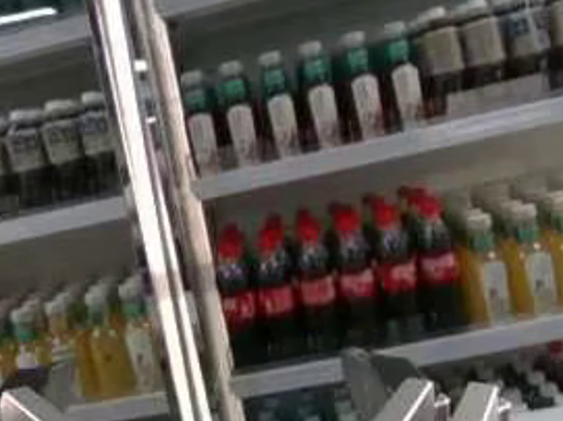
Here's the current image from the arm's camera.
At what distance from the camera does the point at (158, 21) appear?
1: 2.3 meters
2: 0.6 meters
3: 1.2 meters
3
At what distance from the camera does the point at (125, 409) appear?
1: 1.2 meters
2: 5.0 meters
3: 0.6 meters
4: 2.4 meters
1
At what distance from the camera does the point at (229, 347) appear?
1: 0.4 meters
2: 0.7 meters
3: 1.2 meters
3
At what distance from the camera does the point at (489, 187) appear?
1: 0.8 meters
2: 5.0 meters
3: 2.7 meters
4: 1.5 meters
4
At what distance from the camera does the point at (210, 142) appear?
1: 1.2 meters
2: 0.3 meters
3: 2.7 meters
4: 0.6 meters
1
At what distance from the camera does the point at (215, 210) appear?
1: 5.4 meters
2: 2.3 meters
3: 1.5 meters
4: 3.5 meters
3
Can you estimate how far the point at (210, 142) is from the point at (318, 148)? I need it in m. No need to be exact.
0.2 meters
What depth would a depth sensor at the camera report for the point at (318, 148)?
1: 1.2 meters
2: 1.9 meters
1
